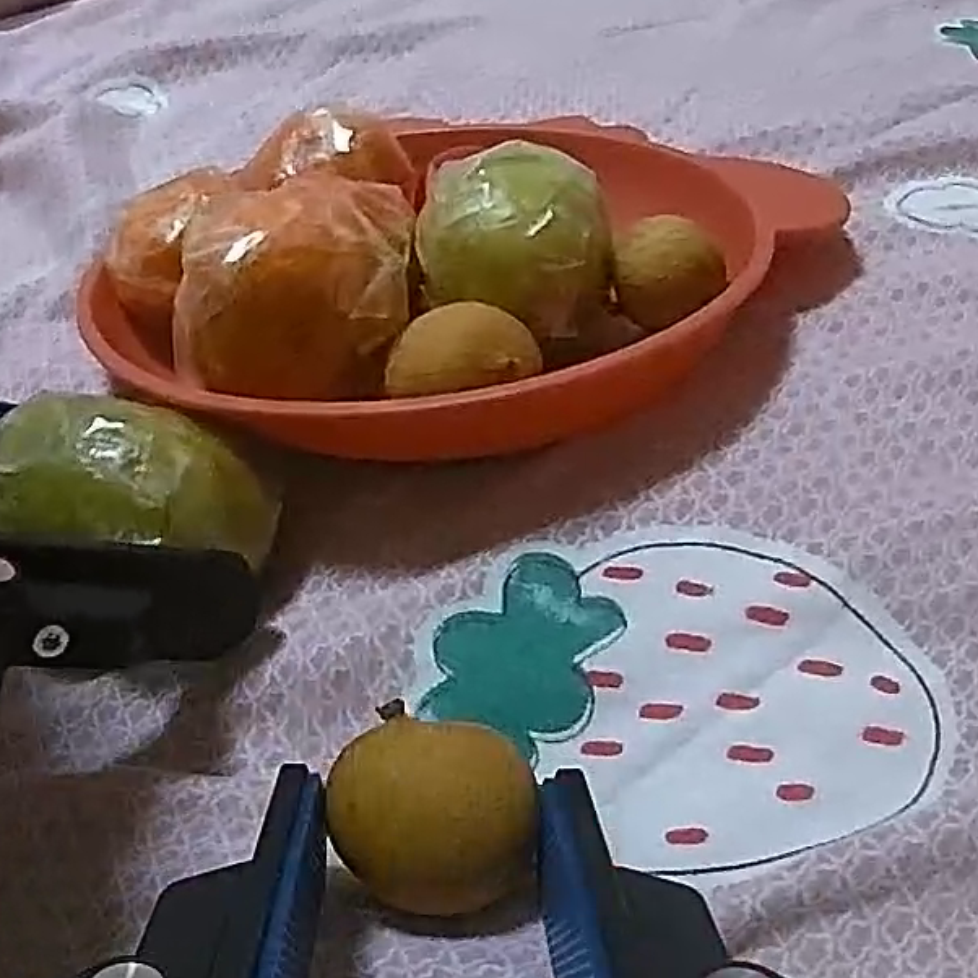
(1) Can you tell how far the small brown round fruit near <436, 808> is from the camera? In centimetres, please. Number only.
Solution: 11.0
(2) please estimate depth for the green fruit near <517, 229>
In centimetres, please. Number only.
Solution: 17.2
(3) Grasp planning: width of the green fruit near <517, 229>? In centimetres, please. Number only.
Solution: 3.6
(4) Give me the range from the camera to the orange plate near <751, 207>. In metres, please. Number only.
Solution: 0.185
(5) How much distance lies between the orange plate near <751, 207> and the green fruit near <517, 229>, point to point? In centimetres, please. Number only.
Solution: 5.2
